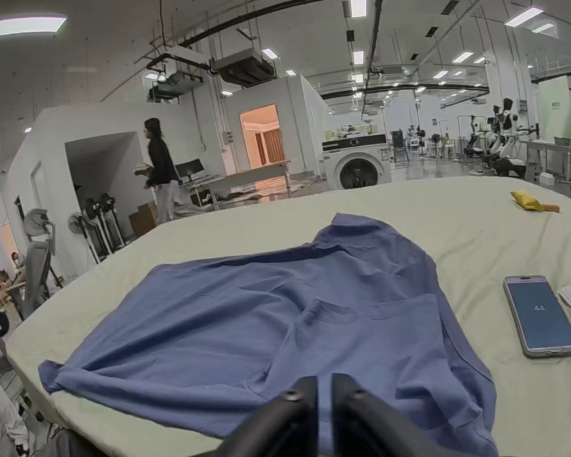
From where the picture was taken, the spot at (499, 279) is about 0.27 meters away.
The spot at (492, 127) lies at a distance from the spot at (444, 306) of about 6.62 meters.
A string stretched from the spot at (164, 137) to the spot at (273, 176) would measure 5.05 meters.
The distance from the camera to the spot at (273, 176) is 2.31 meters.
The spot at (499, 279) and the spot at (256, 135) are 8.28 meters apart.
Looking at the spot at (444, 306) and the spot at (256, 135), the camera sits closer to the spot at (444, 306).
Of the spot at (492, 127) and the spot at (221, 126), the one nearer the lens is the spot at (492, 127).
